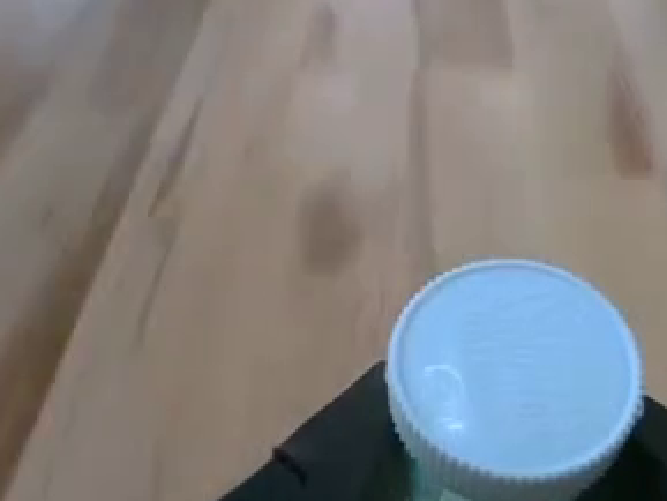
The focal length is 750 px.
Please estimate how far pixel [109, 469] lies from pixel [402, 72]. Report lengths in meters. 0.190
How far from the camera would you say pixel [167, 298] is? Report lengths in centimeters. 21.3
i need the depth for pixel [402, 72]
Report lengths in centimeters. 30.0
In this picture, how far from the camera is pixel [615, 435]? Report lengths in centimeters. 6.9
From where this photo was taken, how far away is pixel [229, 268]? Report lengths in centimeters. 22.1
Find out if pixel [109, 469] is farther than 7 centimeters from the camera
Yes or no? yes
